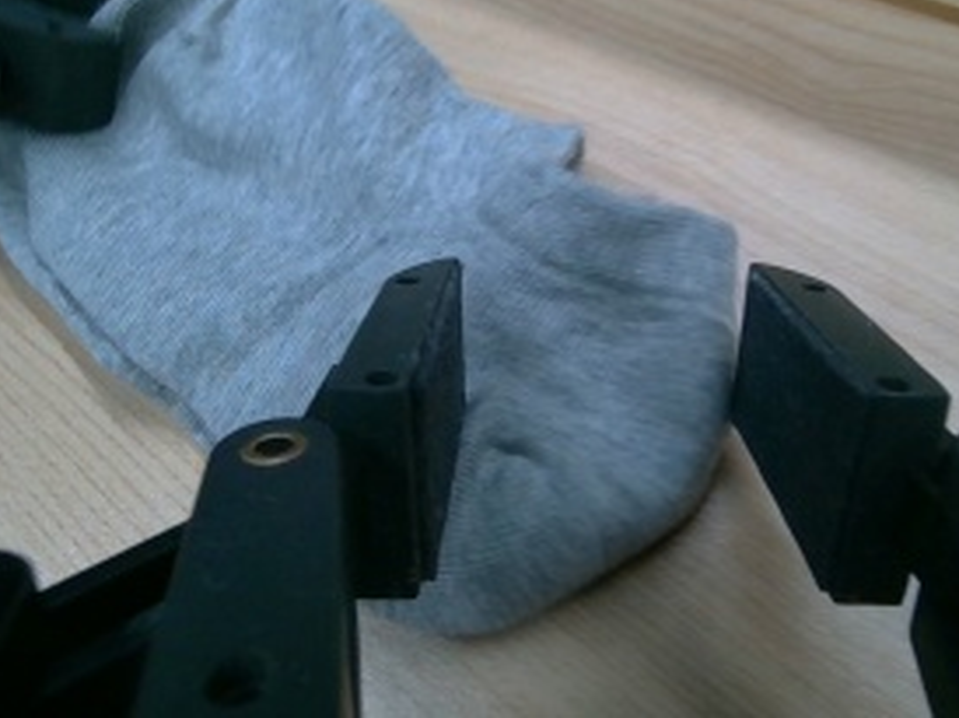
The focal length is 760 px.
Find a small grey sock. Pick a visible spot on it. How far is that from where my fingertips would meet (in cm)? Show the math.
Where the fingertips would meet: at (601, 341), depth ≈ 11.2 cm
Small grey sock: at (299, 166), depth ≈ 13.5 cm
Forward = object depth − fingertip depth = 13.5 − 11.2 = 2.3 cm
Right of the fingertips ≈ -5.2 cm
Down from the fingertips ≈ -3.0 cm
Straight-line distance = √(forward² + right² + down²) = √(2.3² + (-5.2)² + (-3.0)²) = 6.4 cm
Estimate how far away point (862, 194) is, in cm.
13.7
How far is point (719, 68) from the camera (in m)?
0.160
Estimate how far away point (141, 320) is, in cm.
12.4
